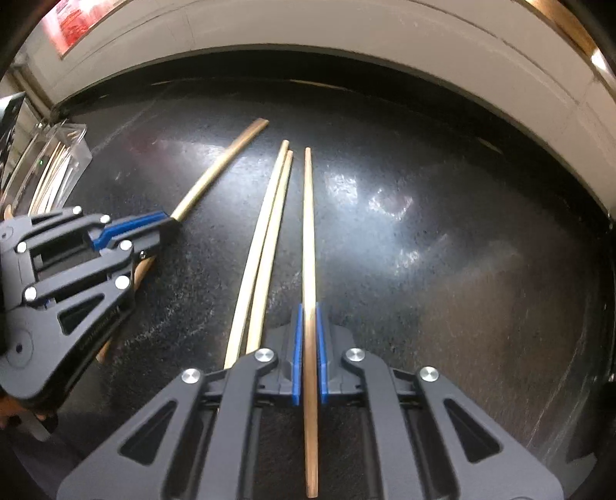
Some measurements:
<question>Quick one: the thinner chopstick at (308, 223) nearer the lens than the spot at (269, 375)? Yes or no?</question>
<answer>No.</answer>
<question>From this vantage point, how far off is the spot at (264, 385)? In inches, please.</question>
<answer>~2.7 in.</answer>
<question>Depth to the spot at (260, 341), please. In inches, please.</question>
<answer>~5.0 in.</answer>
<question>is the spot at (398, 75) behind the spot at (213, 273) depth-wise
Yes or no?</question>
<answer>Yes.</answer>
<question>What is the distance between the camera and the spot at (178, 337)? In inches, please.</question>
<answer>~5.3 in.</answer>
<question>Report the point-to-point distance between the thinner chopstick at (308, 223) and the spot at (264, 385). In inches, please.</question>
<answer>~4.1 in.</answer>
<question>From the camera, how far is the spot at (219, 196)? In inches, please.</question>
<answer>~6.6 in.</answer>
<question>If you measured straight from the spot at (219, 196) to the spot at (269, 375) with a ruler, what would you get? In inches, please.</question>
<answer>~5.4 in.</answer>
